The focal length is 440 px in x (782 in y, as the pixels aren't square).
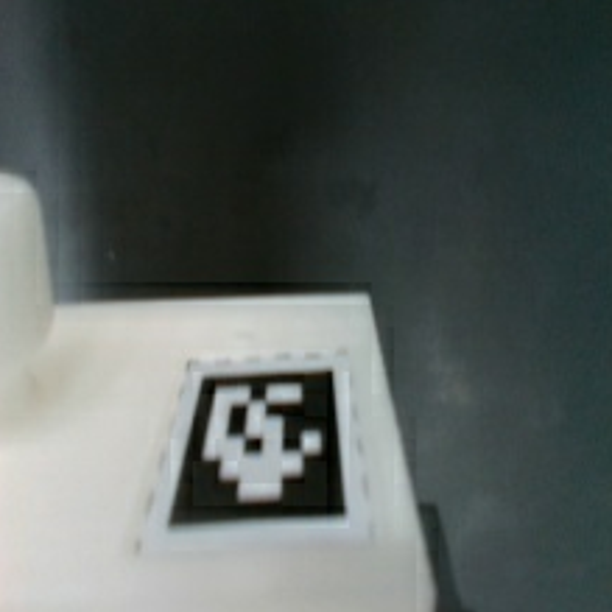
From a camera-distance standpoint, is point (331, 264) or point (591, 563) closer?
point (331, 264)

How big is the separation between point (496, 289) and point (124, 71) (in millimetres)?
113

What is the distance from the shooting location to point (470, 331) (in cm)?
13.8

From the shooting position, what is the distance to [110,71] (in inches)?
4.76

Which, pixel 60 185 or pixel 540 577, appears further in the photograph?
pixel 540 577

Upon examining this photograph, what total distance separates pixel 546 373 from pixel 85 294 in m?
0.144

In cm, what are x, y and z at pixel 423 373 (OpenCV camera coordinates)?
(3.7, 1.2, 14.1)

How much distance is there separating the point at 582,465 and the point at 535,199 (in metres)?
0.058

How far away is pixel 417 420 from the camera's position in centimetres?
14.4

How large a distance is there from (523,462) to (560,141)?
6.0 cm

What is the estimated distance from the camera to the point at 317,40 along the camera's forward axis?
11.9cm

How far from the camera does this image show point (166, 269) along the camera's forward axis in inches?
5.25

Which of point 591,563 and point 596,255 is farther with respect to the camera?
point 591,563

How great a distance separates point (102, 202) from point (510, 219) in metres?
0.119

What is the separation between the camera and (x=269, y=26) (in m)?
0.118

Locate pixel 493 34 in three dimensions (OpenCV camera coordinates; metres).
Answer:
(0.050, -0.041, 0.119)

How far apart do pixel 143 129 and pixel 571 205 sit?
124 mm

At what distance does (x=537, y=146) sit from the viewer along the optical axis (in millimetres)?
125

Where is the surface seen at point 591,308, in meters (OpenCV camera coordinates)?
(0.088, 0.000, 0.136)

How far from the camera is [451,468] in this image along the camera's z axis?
148 mm

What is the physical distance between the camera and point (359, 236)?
5.16 inches
